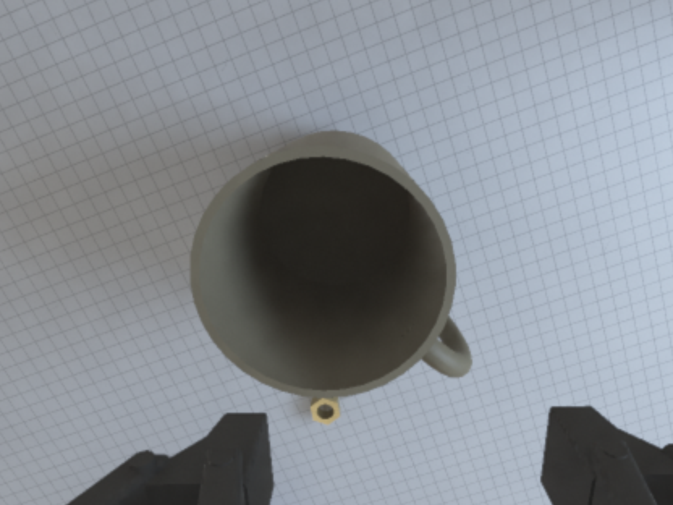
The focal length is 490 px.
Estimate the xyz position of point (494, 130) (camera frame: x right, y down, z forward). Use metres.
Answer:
(0.079, -0.061, 0.246)

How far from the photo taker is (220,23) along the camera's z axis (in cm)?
23.7

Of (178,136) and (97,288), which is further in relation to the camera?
(97,288)

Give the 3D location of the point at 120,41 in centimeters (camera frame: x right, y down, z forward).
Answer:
(-10.1, -9.9, 24.1)

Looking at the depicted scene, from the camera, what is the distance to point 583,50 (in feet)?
0.769

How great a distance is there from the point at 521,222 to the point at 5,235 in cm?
27.3

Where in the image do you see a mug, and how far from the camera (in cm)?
[327, 271], 26.5 cm

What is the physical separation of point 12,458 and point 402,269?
10.70 inches

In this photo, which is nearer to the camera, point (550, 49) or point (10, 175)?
point (550, 49)

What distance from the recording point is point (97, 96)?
0.815 ft

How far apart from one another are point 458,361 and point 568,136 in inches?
5.44

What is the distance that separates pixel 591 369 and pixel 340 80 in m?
0.216

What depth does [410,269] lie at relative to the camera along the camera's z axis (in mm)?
220

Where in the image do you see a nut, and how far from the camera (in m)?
(325, 415), 0.289 m

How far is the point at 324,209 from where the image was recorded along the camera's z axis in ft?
0.839

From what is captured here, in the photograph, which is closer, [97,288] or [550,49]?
[550,49]

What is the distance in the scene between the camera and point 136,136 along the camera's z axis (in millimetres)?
253

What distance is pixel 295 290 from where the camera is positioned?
24.5 cm

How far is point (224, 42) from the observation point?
0.786 feet
